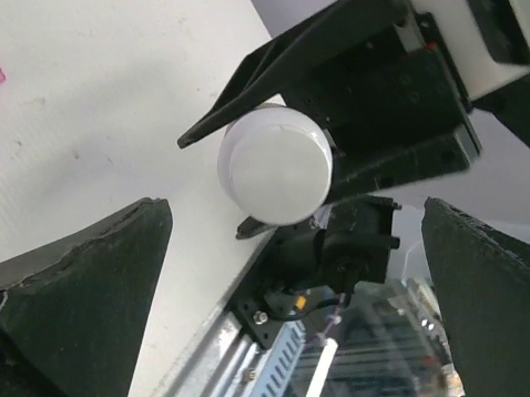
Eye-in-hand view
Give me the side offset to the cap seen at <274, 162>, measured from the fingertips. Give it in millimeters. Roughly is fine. Left 7 millimeters.
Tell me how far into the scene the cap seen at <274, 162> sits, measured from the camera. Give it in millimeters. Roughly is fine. 163 millimeters.
